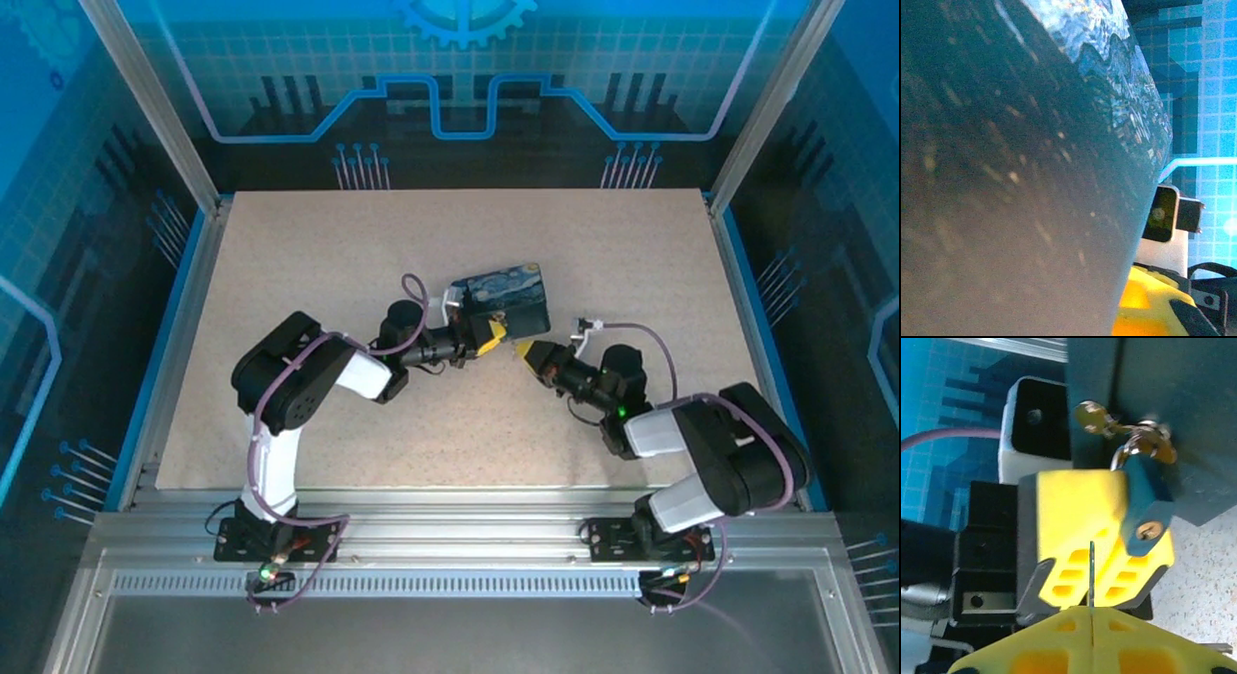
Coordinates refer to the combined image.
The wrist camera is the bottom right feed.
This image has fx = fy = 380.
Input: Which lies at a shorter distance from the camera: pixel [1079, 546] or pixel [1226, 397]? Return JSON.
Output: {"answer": "pixel [1226, 397]"}
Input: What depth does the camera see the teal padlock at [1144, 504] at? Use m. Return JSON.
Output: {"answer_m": 0.11}
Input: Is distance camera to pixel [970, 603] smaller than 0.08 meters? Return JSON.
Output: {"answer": false}
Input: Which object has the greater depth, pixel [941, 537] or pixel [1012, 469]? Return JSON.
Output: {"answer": "pixel [941, 537]"}
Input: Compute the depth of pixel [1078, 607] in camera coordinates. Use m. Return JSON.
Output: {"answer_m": 0.09}
